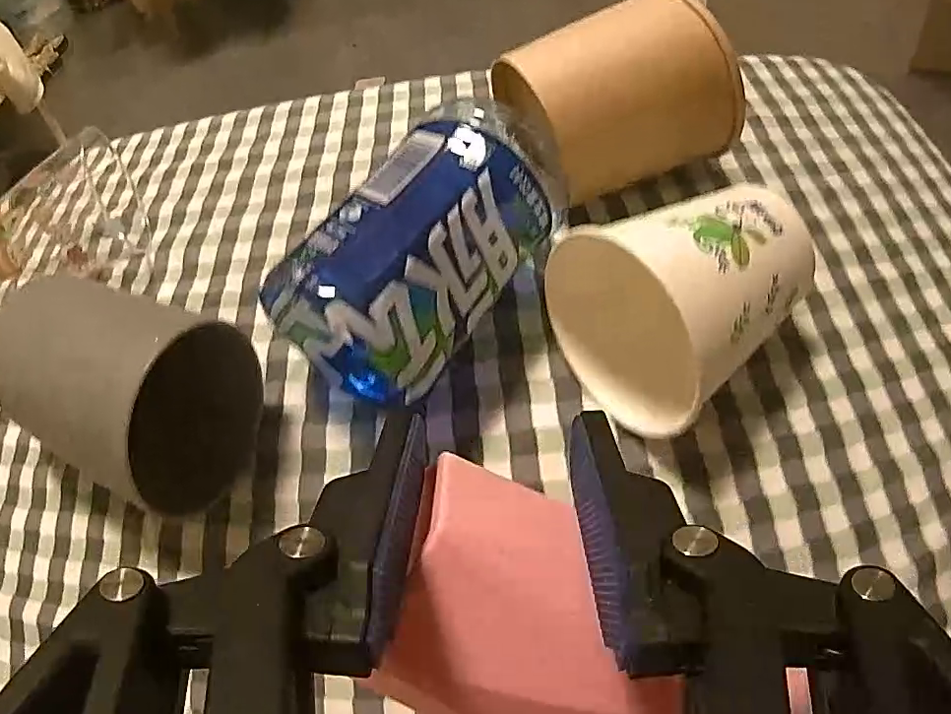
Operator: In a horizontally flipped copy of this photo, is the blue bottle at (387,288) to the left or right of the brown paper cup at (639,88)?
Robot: right
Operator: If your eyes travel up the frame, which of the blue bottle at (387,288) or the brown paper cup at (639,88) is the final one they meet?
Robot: the brown paper cup
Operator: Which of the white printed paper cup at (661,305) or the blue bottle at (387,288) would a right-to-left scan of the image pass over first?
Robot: the white printed paper cup
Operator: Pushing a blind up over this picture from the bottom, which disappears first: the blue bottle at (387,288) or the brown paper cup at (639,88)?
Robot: the blue bottle
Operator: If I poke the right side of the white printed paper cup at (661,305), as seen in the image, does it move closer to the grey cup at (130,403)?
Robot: yes
